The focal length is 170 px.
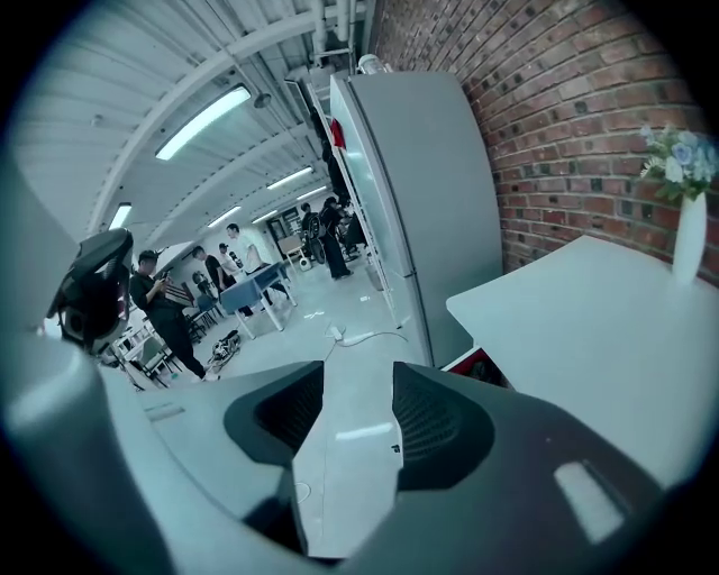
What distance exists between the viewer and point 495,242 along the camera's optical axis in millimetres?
683

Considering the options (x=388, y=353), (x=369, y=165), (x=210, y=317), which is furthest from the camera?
(x=210, y=317)

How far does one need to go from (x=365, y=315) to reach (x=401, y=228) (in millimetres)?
1322

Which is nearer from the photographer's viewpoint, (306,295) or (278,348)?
(278,348)

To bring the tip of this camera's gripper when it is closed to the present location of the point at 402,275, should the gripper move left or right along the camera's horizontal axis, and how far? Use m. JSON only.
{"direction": "right", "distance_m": 0.183}

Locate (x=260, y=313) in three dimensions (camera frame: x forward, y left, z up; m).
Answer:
(2.976, 1.932, -0.640)

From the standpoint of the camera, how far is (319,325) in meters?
1.936

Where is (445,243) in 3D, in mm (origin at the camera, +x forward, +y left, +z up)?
(656, -355, 157)

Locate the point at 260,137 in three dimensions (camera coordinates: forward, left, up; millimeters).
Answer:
(2146, 1720, 2467)

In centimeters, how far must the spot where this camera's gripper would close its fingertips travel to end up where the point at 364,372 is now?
120.3

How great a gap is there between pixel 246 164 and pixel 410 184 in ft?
11.365

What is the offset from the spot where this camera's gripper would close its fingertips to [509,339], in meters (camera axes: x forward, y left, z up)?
(0.104, -0.244, -0.041)

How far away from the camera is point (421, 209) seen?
1.973 feet

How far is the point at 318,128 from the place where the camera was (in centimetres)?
92.6

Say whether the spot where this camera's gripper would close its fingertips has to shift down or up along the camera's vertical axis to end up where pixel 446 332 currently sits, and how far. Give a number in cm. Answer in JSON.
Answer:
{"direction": "down", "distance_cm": 22.4}

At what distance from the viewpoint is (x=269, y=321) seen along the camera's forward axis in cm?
252.6

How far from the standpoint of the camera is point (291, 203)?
398.6 cm

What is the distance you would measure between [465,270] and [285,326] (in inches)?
87.58

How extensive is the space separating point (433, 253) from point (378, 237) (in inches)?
13.65

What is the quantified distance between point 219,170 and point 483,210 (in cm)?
412.3

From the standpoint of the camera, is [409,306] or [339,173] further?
[339,173]

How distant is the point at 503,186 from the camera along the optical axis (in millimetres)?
595

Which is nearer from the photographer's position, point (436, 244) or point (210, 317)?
point (436, 244)

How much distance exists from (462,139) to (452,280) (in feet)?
2.008

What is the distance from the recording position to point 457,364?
0.374 metres

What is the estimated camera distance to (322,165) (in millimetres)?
3804

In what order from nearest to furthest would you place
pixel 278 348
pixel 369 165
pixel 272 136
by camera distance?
pixel 369 165 < pixel 278 348 < pixel 272 136
